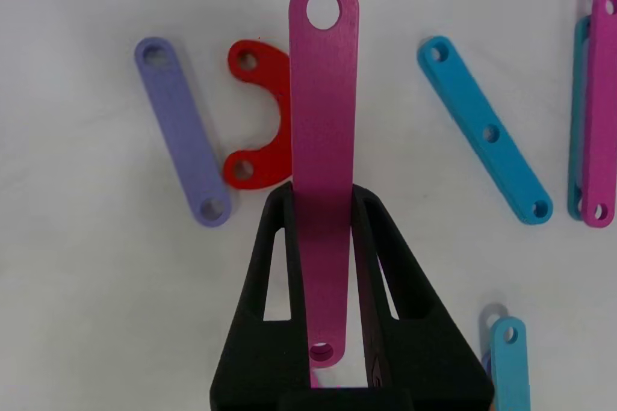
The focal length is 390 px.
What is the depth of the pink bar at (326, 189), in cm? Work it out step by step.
True span: about 1.9 cm
Edges: (292, 189), (352, 189)
Span in the image = 352 - 292 = 60 px
Distance from the camera = focal length * true span / span in the image = 390 * 1.9 / 60 = 12.3 cm
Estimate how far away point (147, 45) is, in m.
0.172
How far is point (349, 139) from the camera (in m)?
0.116
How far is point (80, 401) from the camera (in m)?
0.175
